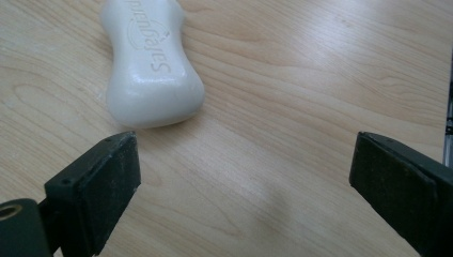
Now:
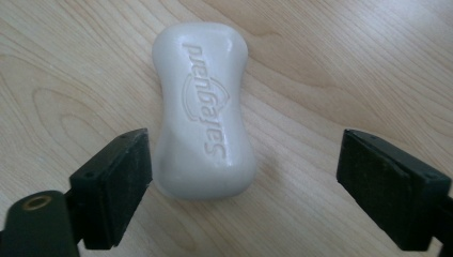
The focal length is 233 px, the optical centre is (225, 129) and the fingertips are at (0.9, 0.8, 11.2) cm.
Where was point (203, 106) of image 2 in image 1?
[146, 39]
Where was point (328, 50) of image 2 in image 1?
[253, 16]
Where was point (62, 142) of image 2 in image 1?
[16, 108]
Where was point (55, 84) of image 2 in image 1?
[7, 61]
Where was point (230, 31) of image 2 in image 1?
out of view
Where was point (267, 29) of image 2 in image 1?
[201, 7]
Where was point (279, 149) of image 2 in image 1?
[229, 90]
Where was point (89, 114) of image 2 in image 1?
[43, 81]
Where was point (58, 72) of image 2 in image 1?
[11, 52]
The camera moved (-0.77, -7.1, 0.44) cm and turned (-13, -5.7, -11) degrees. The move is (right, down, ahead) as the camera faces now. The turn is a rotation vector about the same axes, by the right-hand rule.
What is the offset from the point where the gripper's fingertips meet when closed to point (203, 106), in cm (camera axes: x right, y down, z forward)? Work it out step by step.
Same point in image 1: (146, 39)
Lens distortion: small
With the camera's turn undone = (146, 39) rotated by (13, 5.7, 11) degrees = (188, -38)
Shift in y = -38 - 106 = -144 px
Pixels from centre = -38 - 129 = -167 px
Depth = (focal length × move down - pixels from centre × move ahead) / shift = (233 × (-7.1) - (-167) × 0.44) / (-144) = (-1654.3 - (-73.48)) / (-144) = -1580.82 / (-144) = 11.0 cm
Right of the camera = (x - centre x) × depth / focal length = (203 - 225) × 11.0 / 233 = -1.0 cm
Down from the camera = (y - centre y) × depth / focal length = (106 - 129) × 11.0 / 233 = -1.1 cm
Offset = (right, down, depth) - fingertips = (-1.0, -1.1, 11.0) - (0.9, 0.8, 11.2) = (-1.9, -1.9, -0.2) cm
Would the fingertips close on that exact spot? no
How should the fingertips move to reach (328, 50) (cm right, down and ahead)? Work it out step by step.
Same point in image 1: (253, 16)
Lens distortion: small
With the camera's turn undone = (253, 16) rotated by (13, 5.7, 11) degrees = (314, -51)
Shift in y = -51 - 50 = -101 px
Pixels from centre = -51 - 129 = -180 px
Depth = (focal length × move down - pixels from centre × move ahead) / shift = (233 × (-7.1) - (-180) × 0.44) / (-101) = (-1654.3 - (-79.2)) / (-101) = -1575.1 / (-101) = 15.6 cm
Right of the camera = (x - centre x) × depth / focal length = (328 - 225) × 15.6 / 233 = 6.9 cm
Down from the camera = (y - centre y) × depth / focal length = (50 - 129) × 15.6 / 233 = -5.3 cm
Offset = (right, down, depth) - fingertips = (6.9, -5.3, 15.6) - (0.9, 0.8, 11.2) = (6.0, -6.1, 4.4) cm
Would the fingertips close on that exact spot? no
